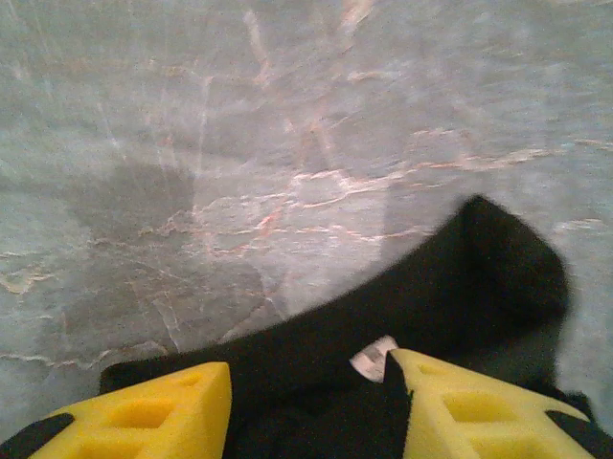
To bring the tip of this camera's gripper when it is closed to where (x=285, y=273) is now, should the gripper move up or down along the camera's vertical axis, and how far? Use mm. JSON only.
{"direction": "up", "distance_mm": 21}

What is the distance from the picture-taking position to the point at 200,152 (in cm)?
11.2

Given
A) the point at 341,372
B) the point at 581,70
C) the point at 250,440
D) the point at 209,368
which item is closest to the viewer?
the point at 209,368

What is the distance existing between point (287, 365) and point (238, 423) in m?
0.02

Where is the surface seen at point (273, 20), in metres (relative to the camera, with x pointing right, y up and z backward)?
(-0.009, 0.066, -0.118)

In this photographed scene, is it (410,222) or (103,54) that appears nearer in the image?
(103,54)

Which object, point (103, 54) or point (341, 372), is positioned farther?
point (341, 372)

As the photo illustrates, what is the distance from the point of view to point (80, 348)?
10.3 centimetres

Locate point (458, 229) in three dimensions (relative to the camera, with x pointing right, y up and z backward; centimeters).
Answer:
(6.3, 0.0, -15.2)

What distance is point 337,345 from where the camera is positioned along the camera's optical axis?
0.13 metres

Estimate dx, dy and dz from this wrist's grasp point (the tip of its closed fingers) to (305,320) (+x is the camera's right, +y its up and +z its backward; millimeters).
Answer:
(0, 4, -35)

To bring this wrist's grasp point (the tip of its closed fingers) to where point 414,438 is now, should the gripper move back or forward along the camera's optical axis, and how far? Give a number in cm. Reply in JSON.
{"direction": "back", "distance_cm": 2.8}

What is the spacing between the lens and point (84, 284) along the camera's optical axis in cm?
10.3

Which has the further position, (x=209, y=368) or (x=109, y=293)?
(x=109, y=293)

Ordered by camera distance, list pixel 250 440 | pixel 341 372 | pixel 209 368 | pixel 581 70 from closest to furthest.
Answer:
pixel 209 368, pixel 250 440, pixel 341 372, pixel 581 70

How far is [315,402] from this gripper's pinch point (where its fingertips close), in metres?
0.03

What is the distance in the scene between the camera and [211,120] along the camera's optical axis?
0.370 ft

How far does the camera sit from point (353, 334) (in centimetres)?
13.4

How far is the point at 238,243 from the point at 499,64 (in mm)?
132

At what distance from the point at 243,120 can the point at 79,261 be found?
6.2 centimetres

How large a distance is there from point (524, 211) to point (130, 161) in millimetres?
161

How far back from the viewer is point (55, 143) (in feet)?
0.32

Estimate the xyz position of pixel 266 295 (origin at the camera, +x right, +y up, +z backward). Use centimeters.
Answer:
(-1.1, -2.1, -12.3)

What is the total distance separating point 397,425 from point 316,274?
0.06 metres

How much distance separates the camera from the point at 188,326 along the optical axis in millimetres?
114

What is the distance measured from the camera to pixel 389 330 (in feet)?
0.46

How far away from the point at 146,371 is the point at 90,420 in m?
0.05
